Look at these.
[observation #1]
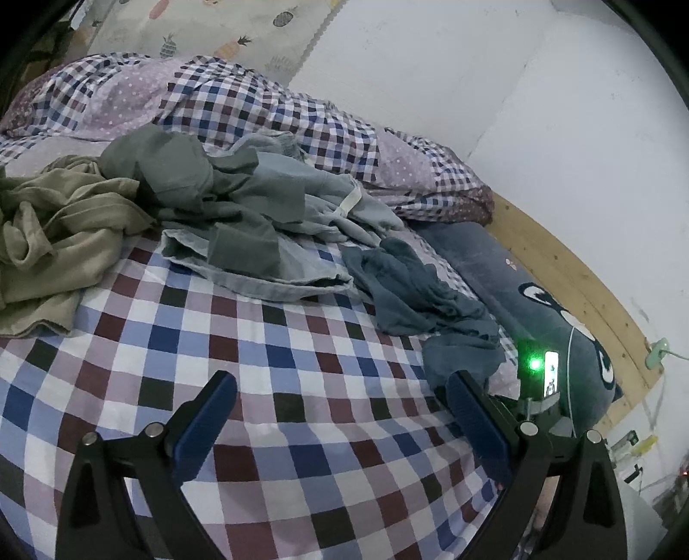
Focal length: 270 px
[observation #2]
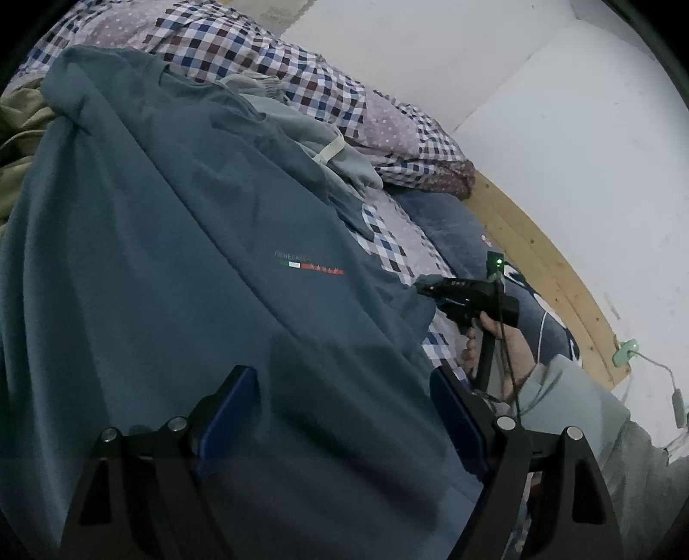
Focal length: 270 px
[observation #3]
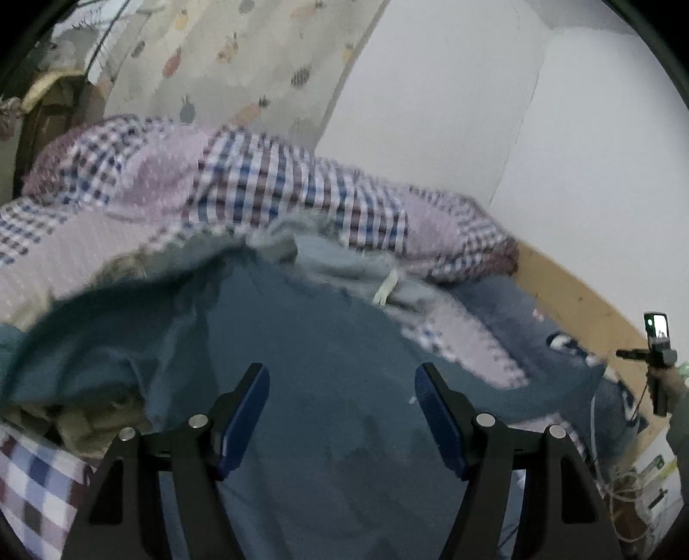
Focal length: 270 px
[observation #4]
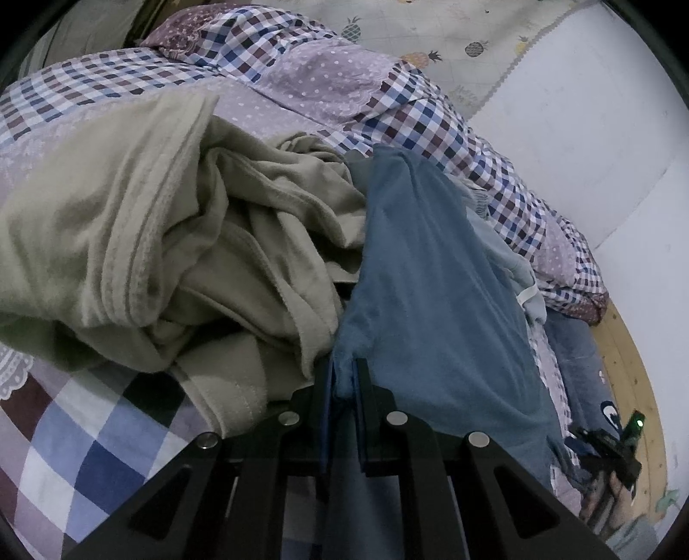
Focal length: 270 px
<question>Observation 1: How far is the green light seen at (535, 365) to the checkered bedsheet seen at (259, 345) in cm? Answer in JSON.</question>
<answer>{"answer_cm": 25.3}</answer>
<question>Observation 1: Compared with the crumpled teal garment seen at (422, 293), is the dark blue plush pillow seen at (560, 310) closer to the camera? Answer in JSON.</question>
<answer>{"answer": false}</answer>
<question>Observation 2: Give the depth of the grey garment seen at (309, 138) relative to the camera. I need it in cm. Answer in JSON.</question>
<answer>{"answer_cm": 43.7}</answer>
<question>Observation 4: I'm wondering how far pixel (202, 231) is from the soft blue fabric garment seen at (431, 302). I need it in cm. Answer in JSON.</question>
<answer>{"answer_cm": 15.5}</answer>
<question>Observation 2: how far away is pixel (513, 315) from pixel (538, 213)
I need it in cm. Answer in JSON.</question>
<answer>{"answer_cm": 97.3}</answer>
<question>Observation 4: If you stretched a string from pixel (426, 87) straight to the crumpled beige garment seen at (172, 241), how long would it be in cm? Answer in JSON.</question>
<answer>{"answer_cm": 73.1}</answer>
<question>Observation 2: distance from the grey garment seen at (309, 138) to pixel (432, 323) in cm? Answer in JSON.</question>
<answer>{"answer_cm": 40.7}</answer>
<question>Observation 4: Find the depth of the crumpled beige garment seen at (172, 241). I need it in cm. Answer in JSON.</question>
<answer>{"answer_cm": 8.3}</answer>
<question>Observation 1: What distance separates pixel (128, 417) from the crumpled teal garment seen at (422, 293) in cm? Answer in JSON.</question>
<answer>{"answer_cm": 38.5}</answer>
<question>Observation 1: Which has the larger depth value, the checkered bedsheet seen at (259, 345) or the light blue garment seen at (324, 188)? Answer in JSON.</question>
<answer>{"answer": "light blue garment"}</answer>
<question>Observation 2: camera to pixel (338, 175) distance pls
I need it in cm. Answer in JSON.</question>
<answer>{"answer_cm": 50.1}</answer>
